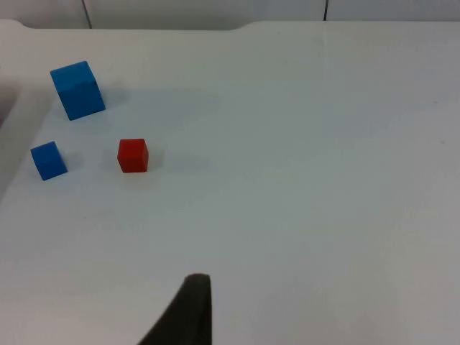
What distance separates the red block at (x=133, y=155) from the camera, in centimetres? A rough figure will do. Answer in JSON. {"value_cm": 51}
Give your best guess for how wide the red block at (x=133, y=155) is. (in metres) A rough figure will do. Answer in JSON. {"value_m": 0.04}
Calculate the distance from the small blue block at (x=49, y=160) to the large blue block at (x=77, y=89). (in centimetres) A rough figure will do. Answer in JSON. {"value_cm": 11}
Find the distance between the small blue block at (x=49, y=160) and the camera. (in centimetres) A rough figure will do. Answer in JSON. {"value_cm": 51}
